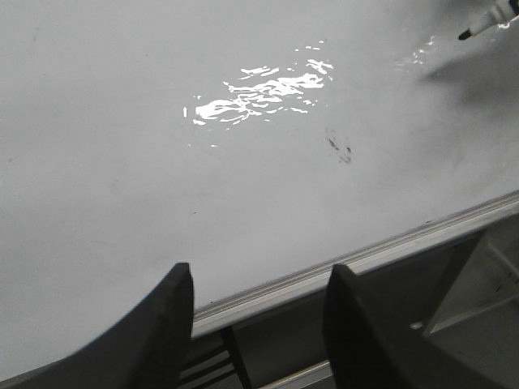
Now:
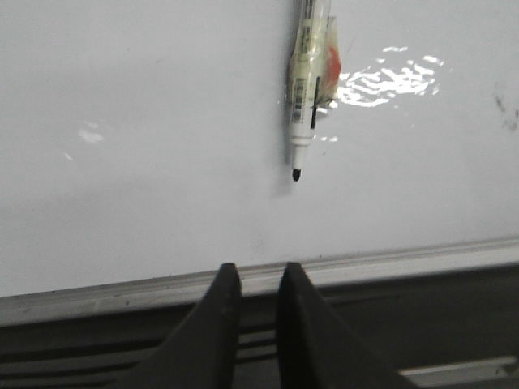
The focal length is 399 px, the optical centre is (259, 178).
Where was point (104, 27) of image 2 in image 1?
out of view
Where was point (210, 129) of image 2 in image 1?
[76, 215]
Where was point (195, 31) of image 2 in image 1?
[41, 128]
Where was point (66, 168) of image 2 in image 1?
out of view
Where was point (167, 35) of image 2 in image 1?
[12, 136]
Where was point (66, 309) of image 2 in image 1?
out of view
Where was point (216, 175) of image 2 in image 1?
[90, 257]
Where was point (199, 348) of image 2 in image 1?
on the gripper
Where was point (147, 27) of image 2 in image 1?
out of view
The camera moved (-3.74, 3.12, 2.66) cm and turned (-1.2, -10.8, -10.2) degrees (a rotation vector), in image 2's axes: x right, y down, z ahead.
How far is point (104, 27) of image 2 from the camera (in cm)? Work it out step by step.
Match in image 1: out of view, so can't triangulate
Depth by eye ≈ 22.7 cm
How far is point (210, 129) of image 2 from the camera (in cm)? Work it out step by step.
Match in image 1: (76, 215)
Lens distortion: small
With the camera's turn undone = (76, 215) rotated by (1.2, 10.8, 10.2) degrees = (158, 180)
Disparity in x = 158 - 210 = -52 px
Pixels from centre = 158 - 259 = -101 px
Depth = (focal length * move right - pixels from centre * move ahead) / disparity = (399 * (-3.74) - (-101) * 2.66) / (-52) = (-1492.26 - (-268.66)) / (-52) = -1223.6 / (-52) = 23.5 cm
